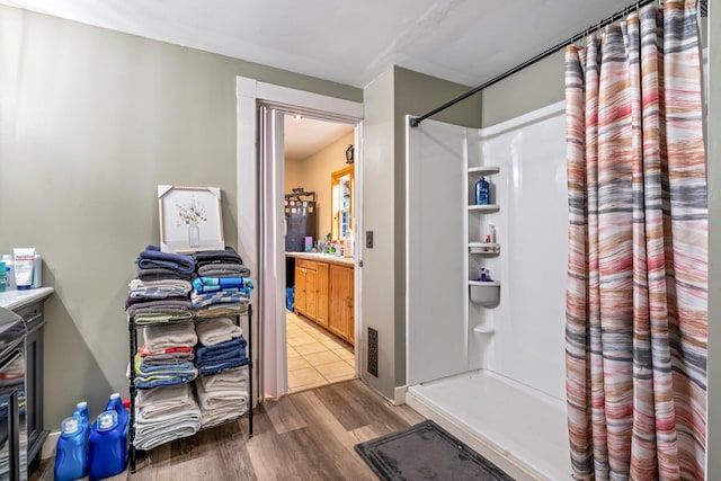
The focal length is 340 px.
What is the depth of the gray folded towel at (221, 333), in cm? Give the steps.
Edges: (198, 340), (242, 328)
True size: about 25.6 cm
Apparent size = sqrt((242 - 198)^2 + (340 - 328)^2) = 46 px
Depth = focal length * true size / apparent size = 340 * 25.6 / 46 = 189.2 cm
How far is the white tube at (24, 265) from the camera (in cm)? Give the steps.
Edges: (23, 247), (25, 289)
True size: about 20.7 cm
Apparent size = sqrt((25 - 23)^2 + (289 - 247)^2) = 42 px
Depth = focal length * true size / apparent size = 340 * 20.7 / 42 = 167.6 cm
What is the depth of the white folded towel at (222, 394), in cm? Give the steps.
Edges: (197, 395), (248, 398)
True size: about 28.4 cm
Apparent size = sqrt((248 - 197)^2 + (398 - 395)^2) = 51 px
Depth = focal length * true size / apparent size = 340 * 28.4 / 51 = 189.3 cm
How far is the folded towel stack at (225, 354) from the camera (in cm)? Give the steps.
Edges: (194, 363), (247, 351)
True size: about 30.2 cm
Apparent size = sqrt((247 - 194)^2 + (363 - 351)^2) = 54 px
Depth = focal length * true size / apparent size = 340 * 30.2 / 54 = 190.1 cm
